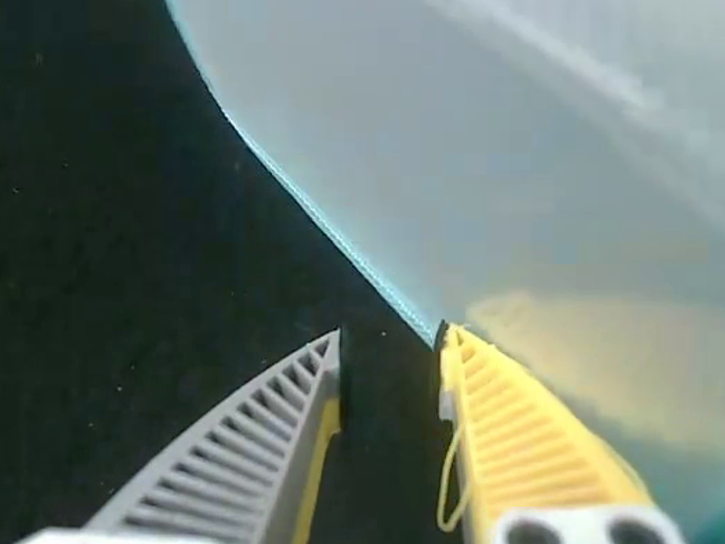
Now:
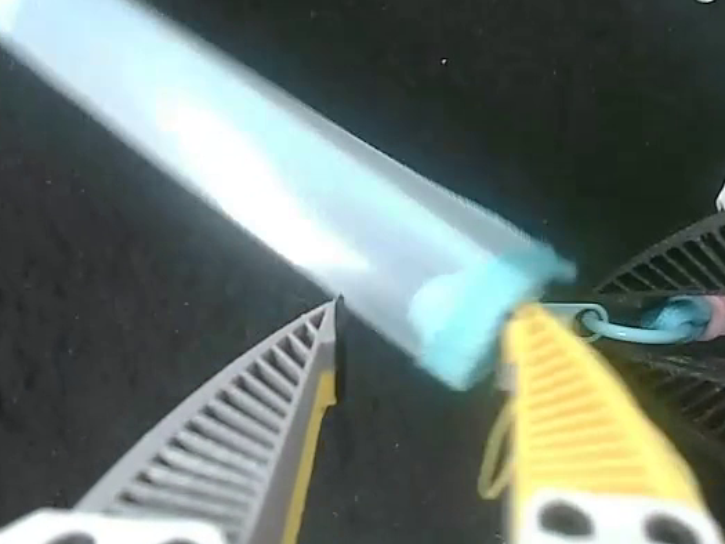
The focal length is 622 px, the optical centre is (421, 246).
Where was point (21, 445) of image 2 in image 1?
out of view
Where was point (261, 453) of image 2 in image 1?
on the gripper
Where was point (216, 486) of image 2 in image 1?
on the gripper
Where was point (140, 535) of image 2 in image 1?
on the gripper
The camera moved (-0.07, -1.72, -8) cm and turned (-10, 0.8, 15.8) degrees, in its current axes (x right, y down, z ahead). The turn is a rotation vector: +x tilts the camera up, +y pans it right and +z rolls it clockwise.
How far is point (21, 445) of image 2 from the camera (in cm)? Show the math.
Match in image 1: out of view, so can't triangulate
Depth by eye ≈ 31.7 cm
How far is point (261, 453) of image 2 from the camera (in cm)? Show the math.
Match in image 1: it moves with the camera, so can't triangulate
Depth by eye ≈ 9.2 cm
